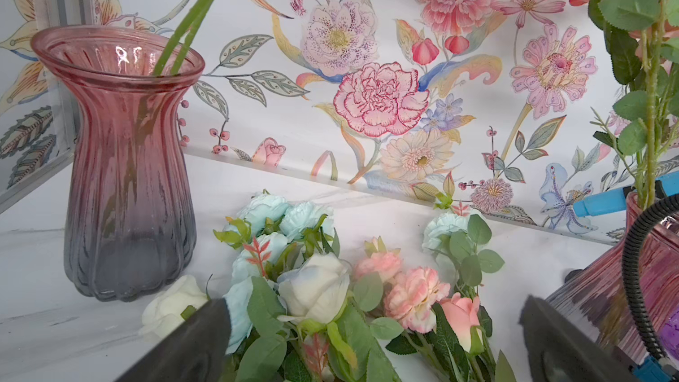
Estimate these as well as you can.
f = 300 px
**Give me the width of the pink rose near (379,101), please. Use mm. Return JSON.**
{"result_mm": 148}

**distance from camera to the smoky purple vase near (131,218) (mm)? Return JSON.**
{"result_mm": 258}

**From where this photo was taken, how far away is the pink rose near (379,101) (mm)? Return JSON.**
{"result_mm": 516}

